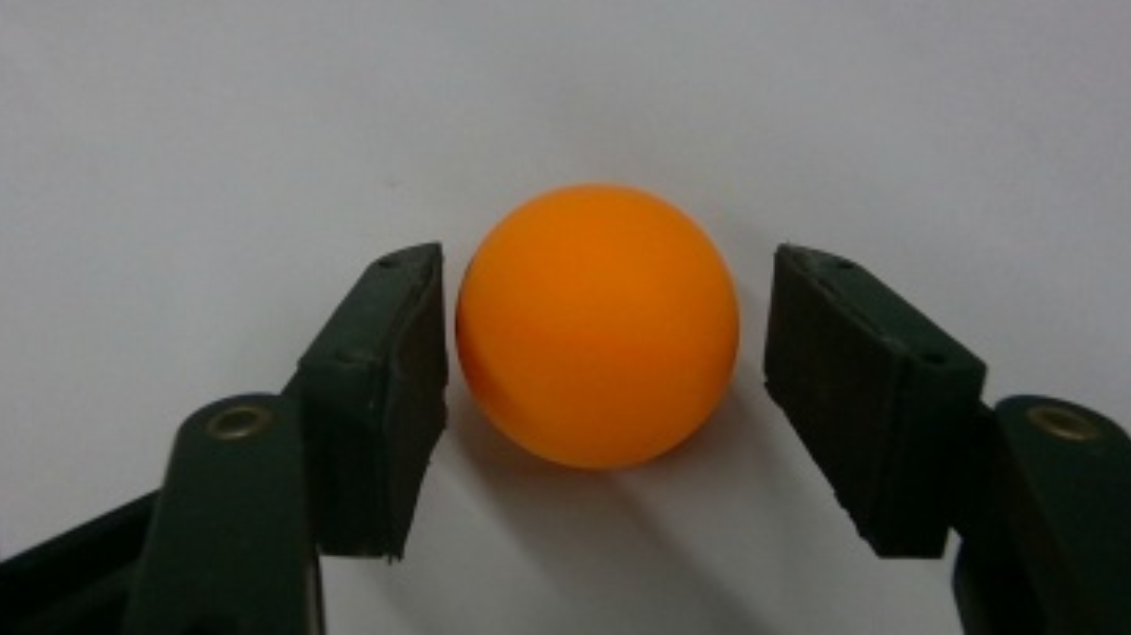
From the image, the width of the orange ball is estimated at 3.4 cm.
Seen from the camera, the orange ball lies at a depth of 7.8 cm.
